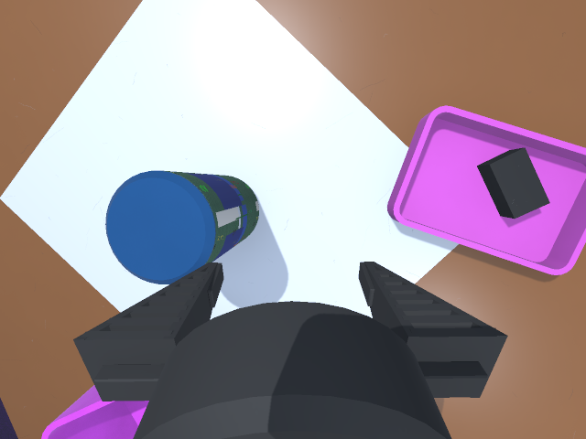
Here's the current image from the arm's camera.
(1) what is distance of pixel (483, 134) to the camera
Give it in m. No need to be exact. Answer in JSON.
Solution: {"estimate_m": 0.25}
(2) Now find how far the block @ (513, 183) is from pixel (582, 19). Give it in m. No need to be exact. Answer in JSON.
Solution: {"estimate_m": 0.14}
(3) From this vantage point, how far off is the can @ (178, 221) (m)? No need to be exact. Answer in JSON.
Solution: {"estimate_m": 0.16}
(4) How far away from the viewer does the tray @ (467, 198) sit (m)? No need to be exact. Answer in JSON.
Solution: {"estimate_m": 0.26}
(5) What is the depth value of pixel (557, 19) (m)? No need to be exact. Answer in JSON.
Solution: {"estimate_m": 0.24}
